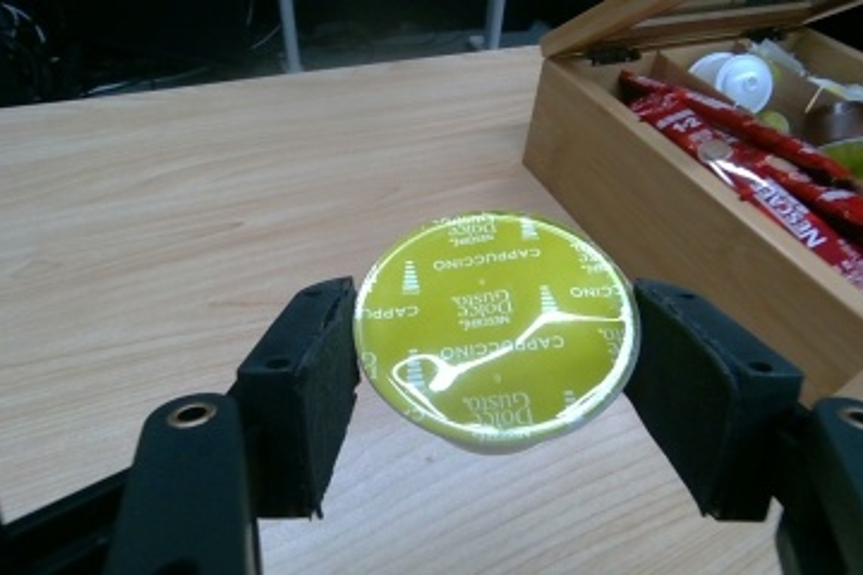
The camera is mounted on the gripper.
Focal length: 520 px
[request] The yellow-green coffee capsule: how wide in inches?
[reply] Something like 1.8 inches.
[request] camera to the yellow-green coffee capsule distance pls
(in inches)
[reply] Depth: 3.4 inches.
